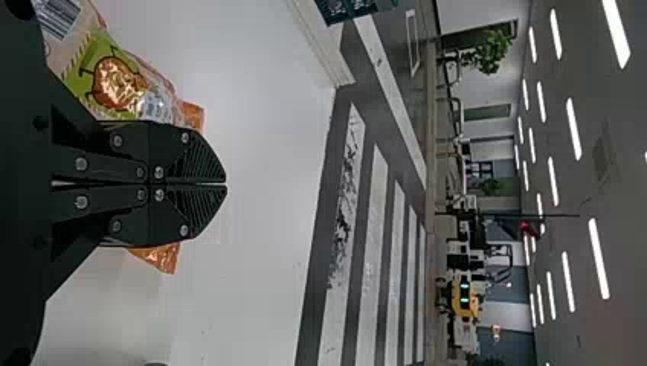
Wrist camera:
1. How far off is point (x=484, y=199) from whoever took this picture?
A) 3.39 metres B) 6.36 metres C) 22.44 metres D) 11.95 metres
D
2. Find the distance between point (x=486, y=32) and the camera.
A) 9.23 metres B) 2.08 metres C) 4.39 metres D) 19.44 metres
A
3. Need depth of point (x=118, y=255) from the camera.
A) 0.29 metres B) 0.41 metres
A
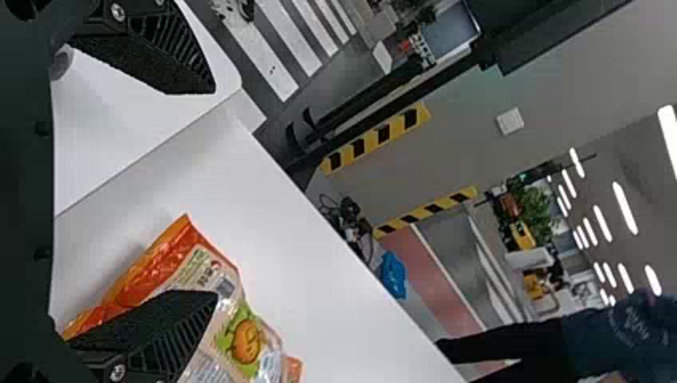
4. How far off is point (x=407, y=193) from whoever took this picture?
A) 1.39 metres B) 2.33 metres
B
5. Find the distance between point (x=371, y=205) and the camera.
A) 0.78 metres B) 2.42 metres C) 0.44 metres D) 1.37 metres
B
6. Need depth of point (x=594, y=122) from the camera.
A) 1.92 metres B) 0.44 metres C) 0.72 metres D) 1.17 metres
A
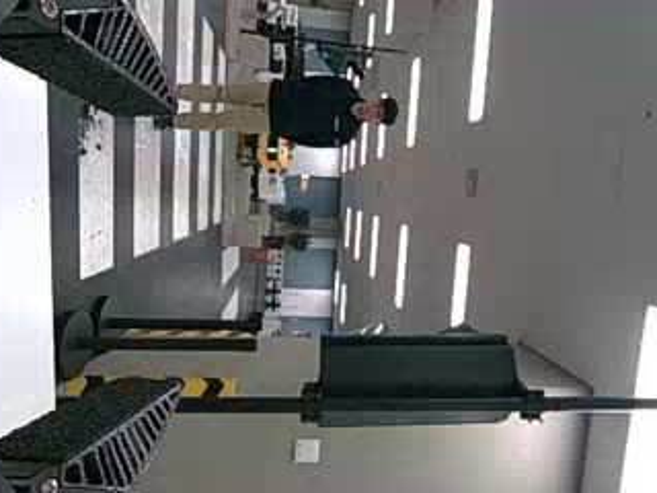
7. How far off is point (x=272, y=142) from whoever took this picture?
A) 6.87 metres B) 2.27 metres C) 11.96 metres D) 3.95 metres
A
8. Find the distance between point (x=140, y=208) and the camera.
A) 5.09 metres B) 3.07 metres C) 1.86 metres D) 8.41 metres
B
9. Need depth of point (x=292, y=226) from the camera.
A) 11.73 metres B) 25.61 metres
A
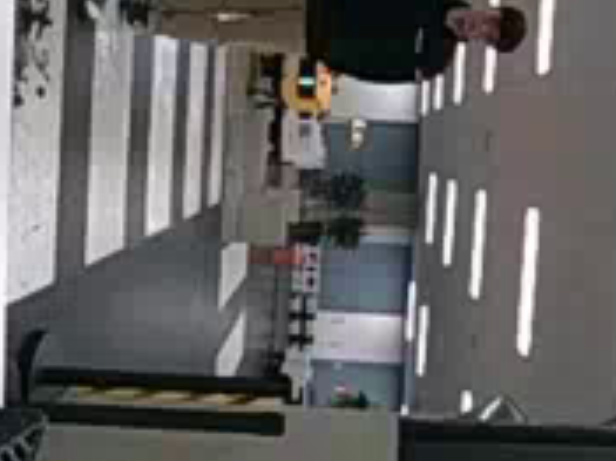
10. How far off is point (x=135, y=276) from whoever took this picture?
A) 3.89 metres B) 1.71 metres C) 2.58 metres D) 1.13 metres
A
11. Find the distance between point (x=607, y=452) and the camera.
A) 0.75 metres B) 3.27 metres C) 1.56 metres
C
12. Need depth of point (x=575, y=8) from the camera.
A) 5.56 metres B) 55.68 metres C) 11.98 metres D) 25.83 metres
A
